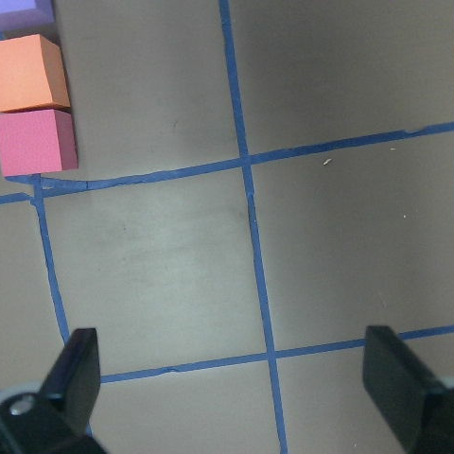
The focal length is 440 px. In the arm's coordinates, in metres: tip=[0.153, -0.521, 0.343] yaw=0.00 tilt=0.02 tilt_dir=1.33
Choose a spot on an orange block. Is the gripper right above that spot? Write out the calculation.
Orange block: pixel (25, 68)
Spot straight below the gripper: (215, 203)
Offset right in the picture ≈ -0.179 m
Offset up in the picture ≈ 0.140 m
Picture right, in the arm's axes = (cos(yaw), sin(yaw)) = (cos(0.00), sin(0.00)) = (1.000, 0.000)
Picture up, in the arm's axes = (-sin(yaw), cos(yaw)) = (0.000, 1.000)
Move = offset right * picture right + offset up * picture up = -0.179 * (1.000, 0.000) + 0.140 * (0.000, 1.000) = (-0.179, 0.140) m
New position = tip + move = (0.153, -0.521) + (-0.179, 0.140) = (-0.026, -0.381) m
Length of the move = sqrt((-0.179)^2 + 0.140^2) = 0.227 m
Lined up (within 0.02 m)? 0.227 >= 0.02, so no
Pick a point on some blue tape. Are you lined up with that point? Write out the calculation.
Blue tape: pixel (39, 203)
Spot straight below the gripper: (215, 203)
Offset right in the picture ≈ -0.200 m
Offset up in the picture ≈ 0.003 m
Picture right, in the arm's axes = (cos(yaw), sin(yaw)) = (cos(0.00), sin(0.00)) = (1.000, 0.000)
Picture up, in the arm's axes = (-sin(yaw), cos(yaw)) = (0.000, 1.000)
Move = offset right * picture right + offset up * picture up = -0.200 * (1.000, 0.000) + 0.003 * (0.000, 1.000) = (-0.200, 0.003) m
New position = tip + move = (0.153, -0.521) + (-0.200, 0.003) = (-0.047, -0.518) m
Length of the move = sqrt((-0.200)^2 + 0.003^2) = 0.200 m
Lined up (within 0.02 m)? 0.200 >= 0.02, so no
